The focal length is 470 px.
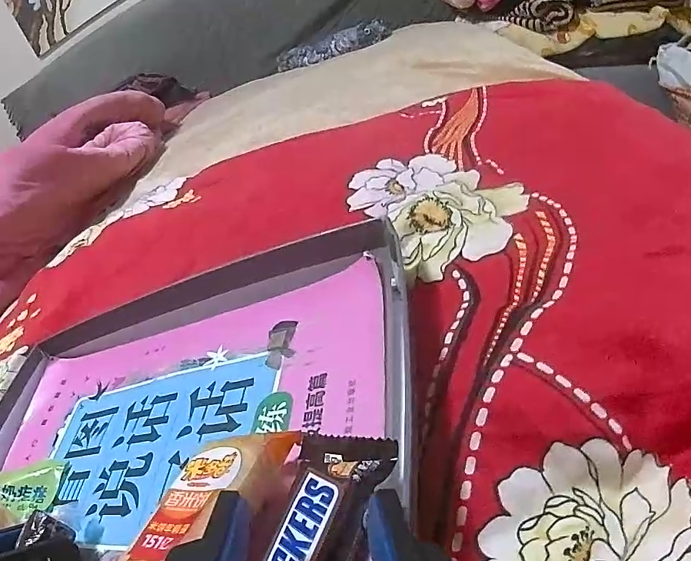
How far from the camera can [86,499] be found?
0.667 ft

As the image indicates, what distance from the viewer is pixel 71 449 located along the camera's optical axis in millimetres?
246

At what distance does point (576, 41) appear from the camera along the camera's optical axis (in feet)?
3.880

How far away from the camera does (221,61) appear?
1823 mm

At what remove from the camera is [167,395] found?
25.0 cm

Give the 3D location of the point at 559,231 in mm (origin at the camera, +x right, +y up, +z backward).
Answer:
(111, 30, -230)

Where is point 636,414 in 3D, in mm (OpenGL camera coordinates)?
(108, -43, -145)

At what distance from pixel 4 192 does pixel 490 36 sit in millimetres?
1001

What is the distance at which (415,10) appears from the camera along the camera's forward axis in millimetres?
1671

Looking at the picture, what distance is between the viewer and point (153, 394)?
0.256m

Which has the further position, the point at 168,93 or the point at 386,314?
the point at 168,93

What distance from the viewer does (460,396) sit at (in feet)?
0.573

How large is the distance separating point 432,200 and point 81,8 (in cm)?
245.2

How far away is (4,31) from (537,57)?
8.476 feet

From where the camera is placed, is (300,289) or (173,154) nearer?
(300,289)

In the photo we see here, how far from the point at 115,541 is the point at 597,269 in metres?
0.256

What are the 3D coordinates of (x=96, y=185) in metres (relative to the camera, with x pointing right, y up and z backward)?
(-0.491, 0.214, -0.850)

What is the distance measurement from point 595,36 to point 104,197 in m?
1.413

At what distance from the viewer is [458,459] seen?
0.156 m

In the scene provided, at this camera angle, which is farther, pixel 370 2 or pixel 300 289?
pixel 370 2

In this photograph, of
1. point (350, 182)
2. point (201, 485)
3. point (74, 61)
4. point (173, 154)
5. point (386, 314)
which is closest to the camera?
point (201, 485)

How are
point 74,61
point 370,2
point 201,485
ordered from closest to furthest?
point 201,485 → point 370,2 → point 74,61

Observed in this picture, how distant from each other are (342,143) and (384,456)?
1.382 ft
